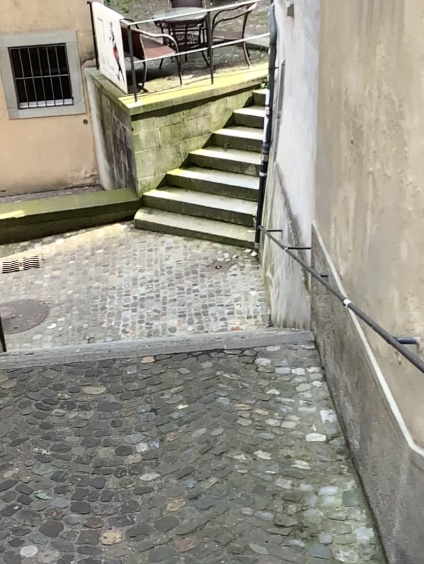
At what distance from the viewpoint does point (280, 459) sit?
4426 millimetres

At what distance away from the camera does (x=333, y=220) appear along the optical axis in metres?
4.36

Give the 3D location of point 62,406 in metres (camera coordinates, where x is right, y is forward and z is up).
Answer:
(-0.86, 4.93, -0.72)

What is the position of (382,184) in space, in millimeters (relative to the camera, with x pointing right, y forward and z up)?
(675, 3411, 388)

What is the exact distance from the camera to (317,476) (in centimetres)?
429

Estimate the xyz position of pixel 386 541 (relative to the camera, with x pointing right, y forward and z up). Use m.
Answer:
(0.75, 3.67, -1.11)

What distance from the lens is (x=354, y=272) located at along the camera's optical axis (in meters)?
4.04

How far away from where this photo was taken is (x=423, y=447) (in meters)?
3.03

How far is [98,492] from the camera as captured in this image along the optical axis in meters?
4.26

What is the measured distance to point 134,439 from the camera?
15.2 ft

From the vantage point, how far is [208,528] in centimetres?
399

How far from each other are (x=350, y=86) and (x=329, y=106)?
0.43 m

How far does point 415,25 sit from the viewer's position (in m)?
2.83
